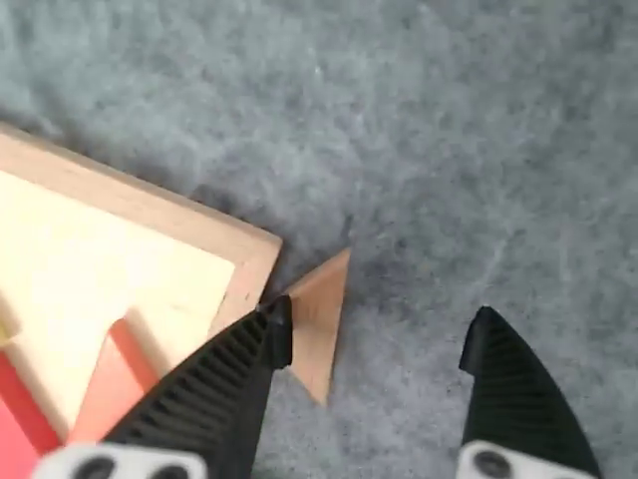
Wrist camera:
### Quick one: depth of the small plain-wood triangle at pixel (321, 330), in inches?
About 4.8 inches

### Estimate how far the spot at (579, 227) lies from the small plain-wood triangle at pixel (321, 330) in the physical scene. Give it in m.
About 0.078 metres

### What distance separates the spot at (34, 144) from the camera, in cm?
About 11.9 centimetres

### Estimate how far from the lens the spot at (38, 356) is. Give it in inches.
About 5.3 inches

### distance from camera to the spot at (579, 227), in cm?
About 12.8 centimetres

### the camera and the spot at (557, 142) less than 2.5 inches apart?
No

